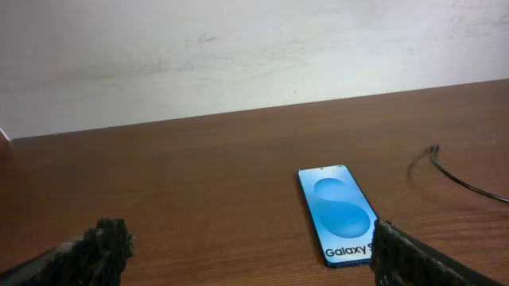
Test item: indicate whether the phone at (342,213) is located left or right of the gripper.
right
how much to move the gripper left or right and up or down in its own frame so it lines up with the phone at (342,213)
right by 10.7 centimetres, down by 14.2 centimetres
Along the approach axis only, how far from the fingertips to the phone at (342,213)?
17.5 centimetres
